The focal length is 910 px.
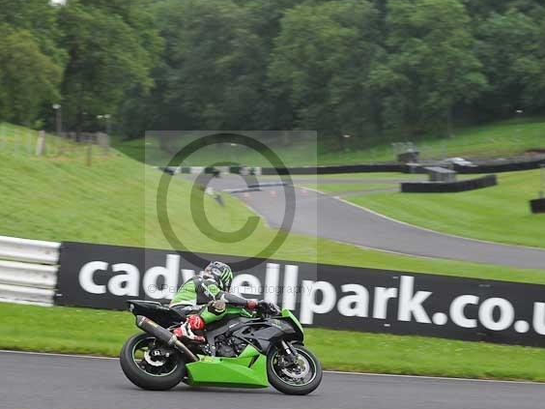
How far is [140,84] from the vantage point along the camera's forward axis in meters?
73.5

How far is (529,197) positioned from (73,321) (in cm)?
3942

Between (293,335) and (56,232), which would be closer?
(293,335)

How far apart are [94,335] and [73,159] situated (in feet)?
85.9

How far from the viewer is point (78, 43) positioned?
6932 cm

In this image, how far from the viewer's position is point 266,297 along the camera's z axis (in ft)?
53.4

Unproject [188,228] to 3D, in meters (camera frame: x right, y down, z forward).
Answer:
(-3.16, 0.91, 34.51)

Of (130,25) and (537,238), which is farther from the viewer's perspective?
(130,25)

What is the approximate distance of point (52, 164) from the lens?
3499 centimetres

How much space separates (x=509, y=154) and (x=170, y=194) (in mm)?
46503

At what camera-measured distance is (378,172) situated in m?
64.3

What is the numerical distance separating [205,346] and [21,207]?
676 inches

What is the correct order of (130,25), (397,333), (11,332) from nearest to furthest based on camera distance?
1. (11,332)
2. (397,333)
3. (130,25)

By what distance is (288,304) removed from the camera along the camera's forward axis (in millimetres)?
16336

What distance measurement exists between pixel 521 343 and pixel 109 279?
7.54 metres

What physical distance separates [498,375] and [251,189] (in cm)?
4237

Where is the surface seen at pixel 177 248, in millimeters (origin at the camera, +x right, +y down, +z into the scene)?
(-3081, 1408, 29484)

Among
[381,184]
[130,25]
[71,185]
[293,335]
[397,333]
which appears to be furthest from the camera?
[130,25]

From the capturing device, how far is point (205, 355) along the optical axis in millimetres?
10843

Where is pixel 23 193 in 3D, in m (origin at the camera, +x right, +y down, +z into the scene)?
(-7.91, -0.34, 28.77)

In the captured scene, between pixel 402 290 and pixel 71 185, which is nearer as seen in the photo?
pixel 402 290

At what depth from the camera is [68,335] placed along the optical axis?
1392cm

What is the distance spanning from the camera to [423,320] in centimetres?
1677
